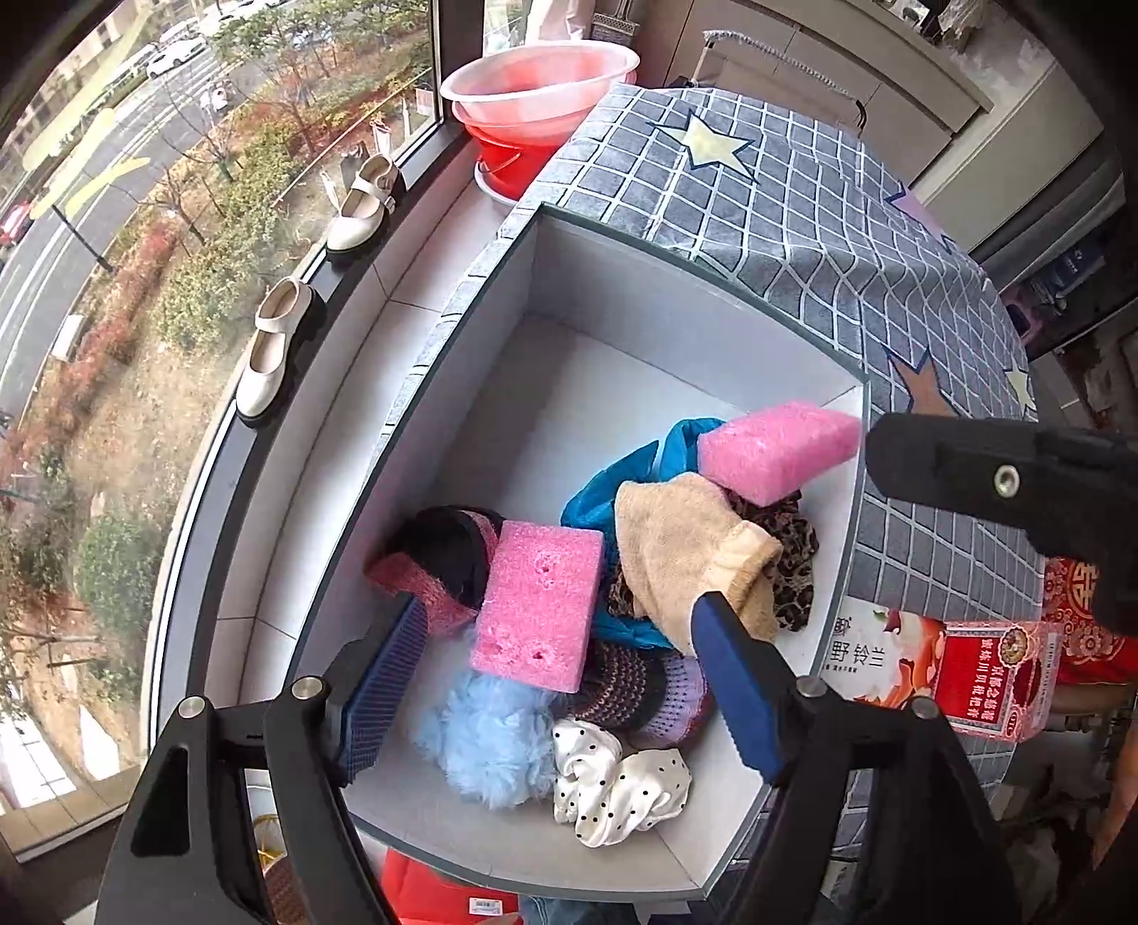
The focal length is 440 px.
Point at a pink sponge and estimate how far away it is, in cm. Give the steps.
Location: (543, 583)
Endpoints: (523, 681), (552, 526)
Size in pixels = sqrt((552 - 523)**2 + (681 - 526)**2) = 158 px
True size ~ 6.7 cm
Distance = focal length * true size / size in pixels = 440 * 6.7 / 158 = 18.7 cm
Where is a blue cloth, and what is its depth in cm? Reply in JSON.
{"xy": [590, 509], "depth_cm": 21.0}
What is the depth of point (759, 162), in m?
0.346
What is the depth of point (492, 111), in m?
0.561
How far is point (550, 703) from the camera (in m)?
0.189
